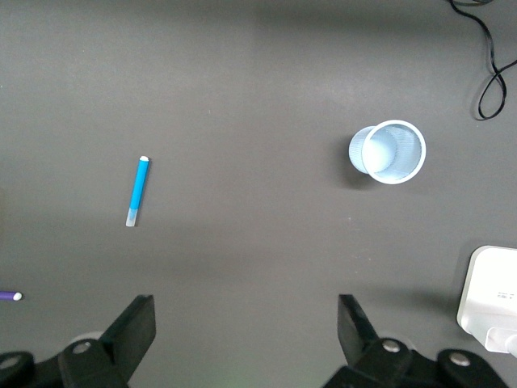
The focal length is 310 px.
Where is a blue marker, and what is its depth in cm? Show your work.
Location: (137, 191)
Edges: (130, 226), (145, 156)
Size in pixels = sqrt((145 - 130)^2 + (226 - 156)^2) = 72 px
Physical size: about 13.7 cm
Depth = focal length * physical size / size in pixels = 310 * 13.7 / 72 = 59.0 cm
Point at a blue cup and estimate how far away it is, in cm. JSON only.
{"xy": [389, 151], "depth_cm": 52.6}
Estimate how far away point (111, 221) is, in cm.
58.8
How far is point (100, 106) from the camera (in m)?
0.550
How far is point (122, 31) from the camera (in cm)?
52.5
